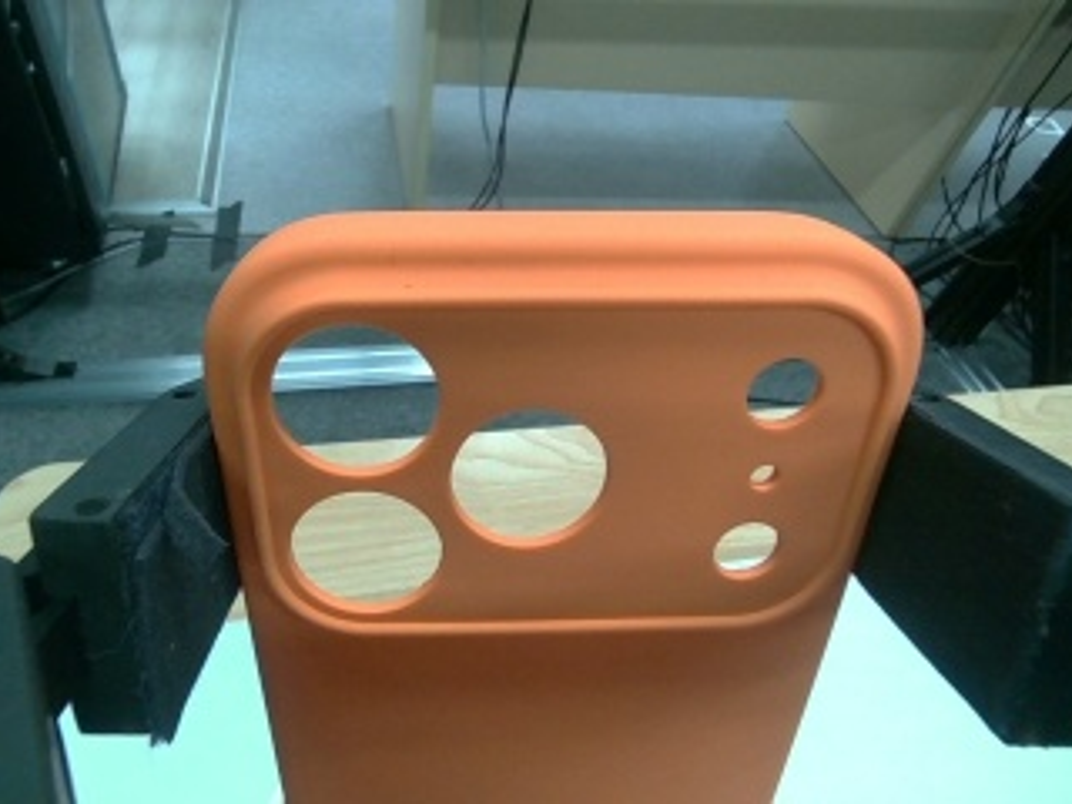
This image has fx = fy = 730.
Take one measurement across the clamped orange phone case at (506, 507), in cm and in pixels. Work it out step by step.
Actual size ≈ 6.6 cm
Opposite edges: (232, 507), (865, 507)
Size in pixels = 865 − 232 = 633 px
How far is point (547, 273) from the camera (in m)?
0.063
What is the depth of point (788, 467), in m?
0.072
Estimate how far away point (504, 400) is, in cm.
6.8
